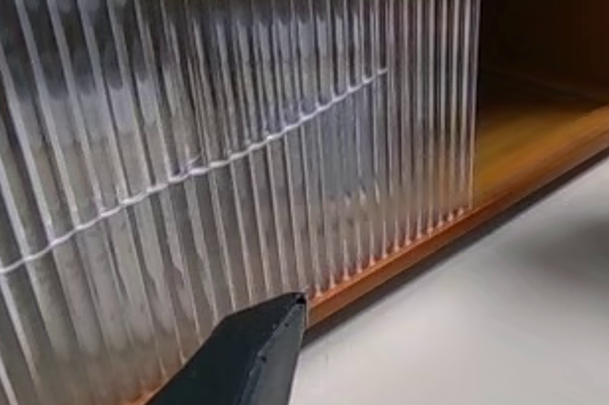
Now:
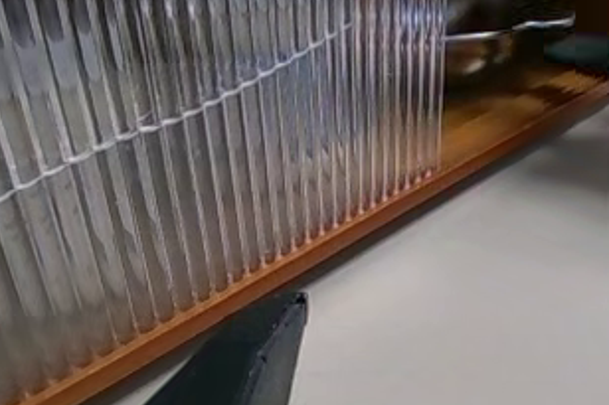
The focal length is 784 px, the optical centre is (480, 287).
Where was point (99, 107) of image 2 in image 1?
[154, 151]
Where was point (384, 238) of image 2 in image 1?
[419, 274]
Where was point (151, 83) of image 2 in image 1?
[201, 128]
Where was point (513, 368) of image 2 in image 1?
[549, 399]
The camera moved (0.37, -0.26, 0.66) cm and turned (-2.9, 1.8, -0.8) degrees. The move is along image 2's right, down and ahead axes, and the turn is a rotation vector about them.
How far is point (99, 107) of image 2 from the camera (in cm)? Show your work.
Match in image 1: (154, 151)
Lens distortion: small
Without the rotation = (154, 151) rotated by (2.9, -1.8, 0.8) degrees = (123, 103)
Parallax in x = 123 - 99 = 24 px
Pixels from centre = 123 - 480 = -357 px
Depth = (focal length * move right - pixels from centre * move ahead) / parallax = (784 * 0.37 - (-357) * 0.66) / 24 = (290.08 - (-235.62)) / 24 = 525.7 / 24 = 21.9 cm
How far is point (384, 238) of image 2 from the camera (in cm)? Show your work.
Match in image 1: (419, 274)
Lens distortion: small
Without the rotation = (419, 274) rotated by (2.9, -1.8, 0.8) degrees = (394, 233)
Parallax in x = 394 - 384 = 10 px
Pixels from centre = 394 - 480 = -86 px
Depth = (focal length * move right - pixels from centre * move ahead) / parallax = (784 * 0.37 - (-86) * 0.66) / 10 = (290.08 - (-56.76)) / 10 = 346.84 / 10 = 34.7 cm
